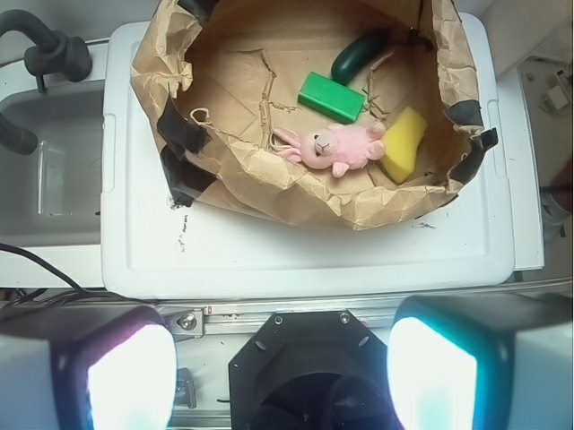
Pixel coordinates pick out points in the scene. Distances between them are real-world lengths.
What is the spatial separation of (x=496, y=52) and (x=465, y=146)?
0.179 m

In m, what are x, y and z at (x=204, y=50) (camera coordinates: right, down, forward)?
(-0.072, -0.178, 0.304)

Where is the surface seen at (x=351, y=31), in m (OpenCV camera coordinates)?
(0.083, -0.199, 0.302)

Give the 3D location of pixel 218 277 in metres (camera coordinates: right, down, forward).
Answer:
(-0.051, 0.055, 0.279)

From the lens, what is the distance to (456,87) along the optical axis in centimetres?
19.9

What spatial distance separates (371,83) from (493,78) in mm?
133

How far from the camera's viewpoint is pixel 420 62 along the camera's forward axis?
29.5 cm

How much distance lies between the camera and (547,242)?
28.8cm

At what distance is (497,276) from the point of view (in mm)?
278

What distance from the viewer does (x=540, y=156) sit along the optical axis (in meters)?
0.297

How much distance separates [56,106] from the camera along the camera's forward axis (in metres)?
0.304

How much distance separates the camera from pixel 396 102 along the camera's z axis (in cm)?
29.9

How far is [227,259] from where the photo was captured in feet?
0.921

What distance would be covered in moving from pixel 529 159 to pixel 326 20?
0.263m

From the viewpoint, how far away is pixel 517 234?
0.940ft

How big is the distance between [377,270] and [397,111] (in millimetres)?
163

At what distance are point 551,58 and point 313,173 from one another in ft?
1.068

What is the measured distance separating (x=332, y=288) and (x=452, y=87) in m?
0.190
